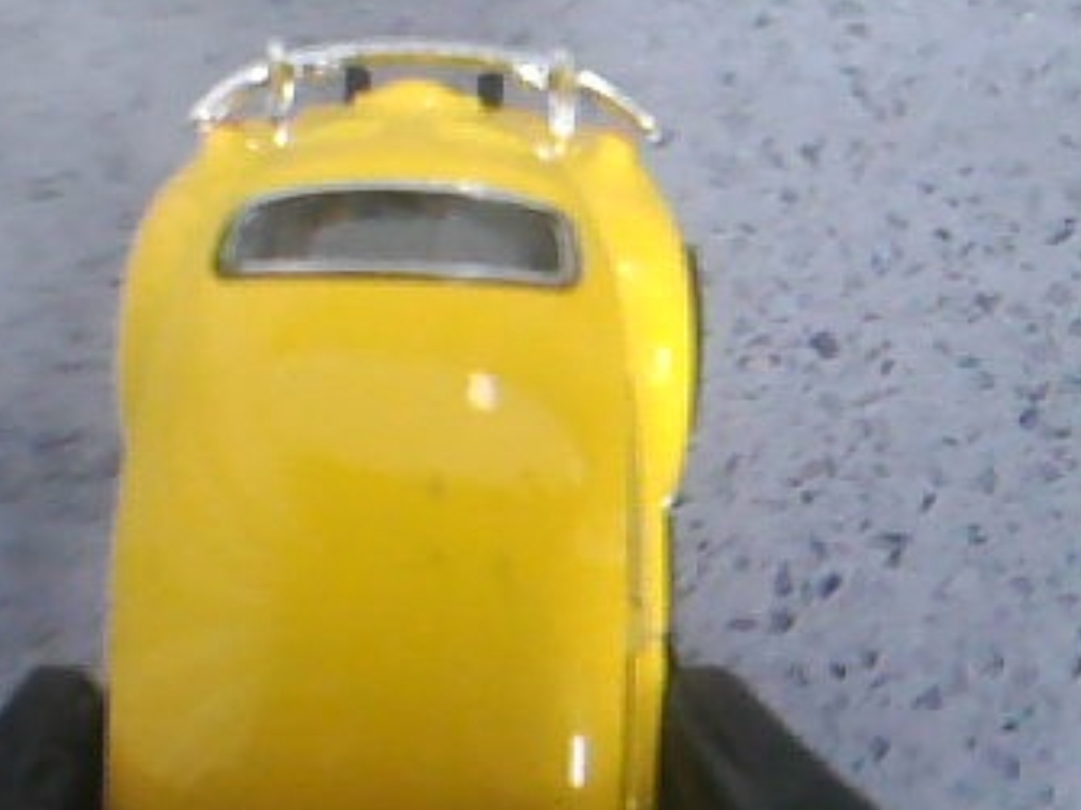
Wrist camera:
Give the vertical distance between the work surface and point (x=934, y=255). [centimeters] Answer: Roughly 0.0 centimeters.
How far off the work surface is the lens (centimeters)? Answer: Roughly 19.7 centimeters.
